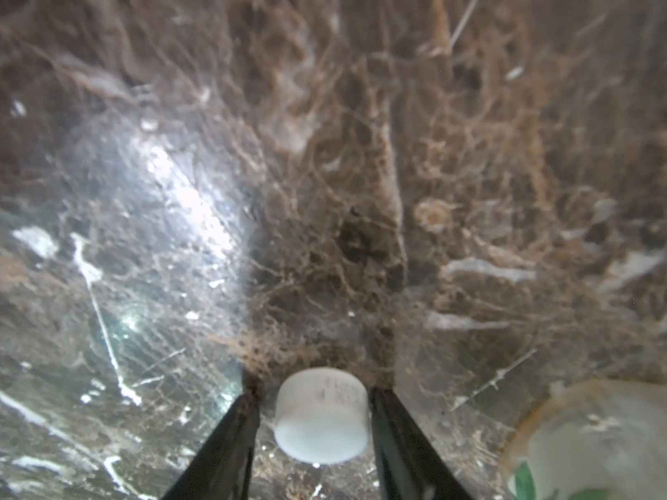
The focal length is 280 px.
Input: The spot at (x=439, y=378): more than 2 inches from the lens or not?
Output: Yes.
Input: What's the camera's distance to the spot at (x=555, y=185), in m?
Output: 0.064 metres.
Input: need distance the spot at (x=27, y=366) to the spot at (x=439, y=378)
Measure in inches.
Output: 5.3 inches.
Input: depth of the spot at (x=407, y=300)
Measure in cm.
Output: 7.7 centimetres.
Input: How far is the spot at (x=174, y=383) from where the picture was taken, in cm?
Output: 9.1 centimetres.
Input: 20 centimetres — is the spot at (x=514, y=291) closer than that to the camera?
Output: Yes.
